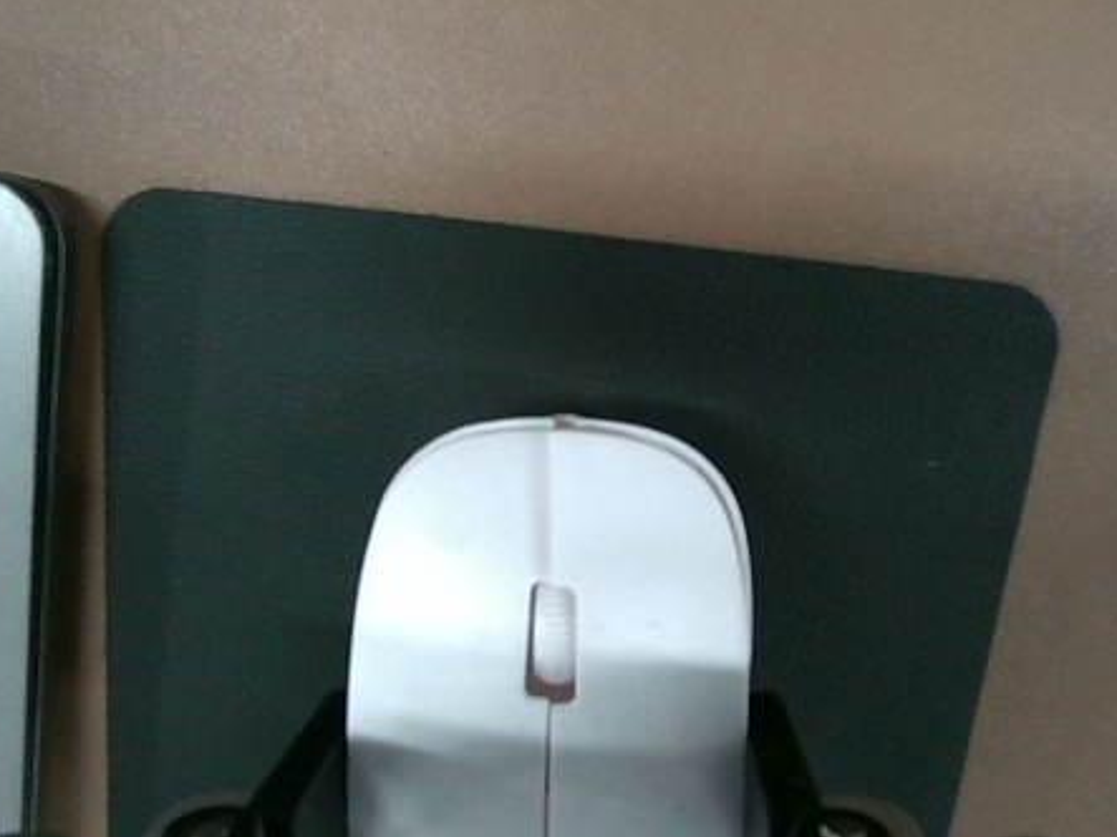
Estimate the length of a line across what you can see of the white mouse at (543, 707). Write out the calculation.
Real span ~ 5.4 cm
Edges: (349, 707), (745, 707)
Apparent span = 745 - 349 = 396 px
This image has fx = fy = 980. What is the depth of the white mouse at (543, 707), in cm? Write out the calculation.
Distance from the camera = focal length * real span / apparent span = 980 * 5.4 / 396 = 13.4 cm
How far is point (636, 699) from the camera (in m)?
0.131
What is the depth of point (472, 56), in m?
0.155
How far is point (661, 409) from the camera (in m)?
0.168
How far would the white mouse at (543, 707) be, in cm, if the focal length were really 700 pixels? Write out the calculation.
Distance from the camera = focal length * real span / apparent span = 700 * 5.4 / 396 = 9.5 cm
